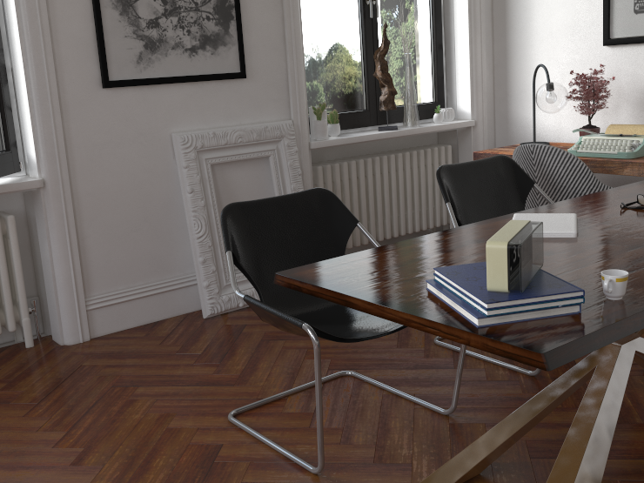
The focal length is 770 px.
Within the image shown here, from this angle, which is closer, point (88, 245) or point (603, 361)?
point (603, 361)

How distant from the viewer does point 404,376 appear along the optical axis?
11.3ft

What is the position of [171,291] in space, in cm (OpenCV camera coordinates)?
(-88, 29, 448)

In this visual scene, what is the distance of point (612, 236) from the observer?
101 inches

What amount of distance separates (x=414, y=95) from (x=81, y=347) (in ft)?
9.49

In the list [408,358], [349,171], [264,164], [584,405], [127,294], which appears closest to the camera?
[584,405]

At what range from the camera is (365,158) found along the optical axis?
544cm

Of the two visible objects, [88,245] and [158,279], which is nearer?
[88,245]

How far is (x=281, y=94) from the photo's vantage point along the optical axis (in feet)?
15.6

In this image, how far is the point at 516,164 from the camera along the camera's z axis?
3.95 meters

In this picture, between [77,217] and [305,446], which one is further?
[77,217]

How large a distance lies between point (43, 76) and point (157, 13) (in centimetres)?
73

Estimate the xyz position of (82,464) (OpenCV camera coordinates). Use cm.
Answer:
(-88, 82, 285)

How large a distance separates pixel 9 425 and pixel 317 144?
255 centimetres

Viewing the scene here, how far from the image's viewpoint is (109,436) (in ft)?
10.0

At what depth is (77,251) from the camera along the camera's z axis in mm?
4093

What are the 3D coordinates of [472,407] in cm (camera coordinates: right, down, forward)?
(60, 66, 309)

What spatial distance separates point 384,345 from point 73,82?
209 cm

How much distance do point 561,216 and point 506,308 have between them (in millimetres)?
1172

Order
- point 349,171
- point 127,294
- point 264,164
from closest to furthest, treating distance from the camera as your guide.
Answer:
1. point 127,294
2. point 264,164
3. point 349,171

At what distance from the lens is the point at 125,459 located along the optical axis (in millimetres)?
2858

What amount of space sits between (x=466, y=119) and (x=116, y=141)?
2.83 meters

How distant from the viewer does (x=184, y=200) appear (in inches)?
172
